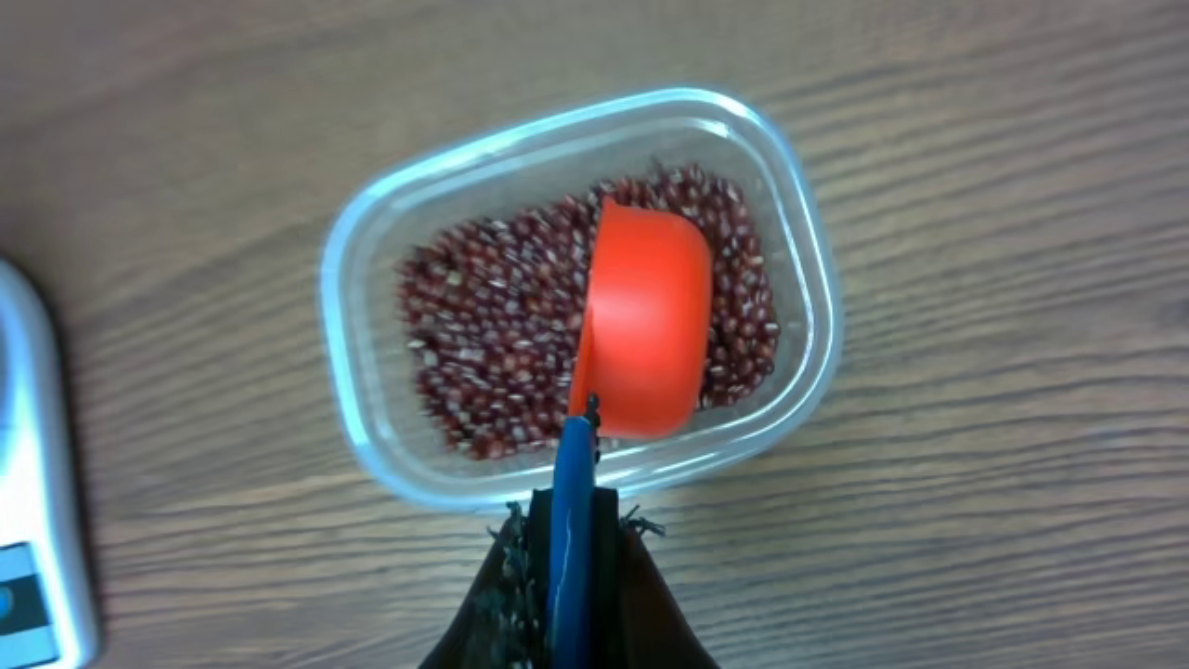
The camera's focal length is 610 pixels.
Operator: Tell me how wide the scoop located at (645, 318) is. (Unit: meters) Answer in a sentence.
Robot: To fit around the scoop located at (645, 318), the fingers should spread 0.029 meters.
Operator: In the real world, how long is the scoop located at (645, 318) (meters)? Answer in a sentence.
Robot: The longest visible dimension of the scoop located at (645, 318) is 0.056 meters.
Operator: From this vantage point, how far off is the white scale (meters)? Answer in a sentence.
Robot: The camera sees the white scale at a depth of 0.267 meters.
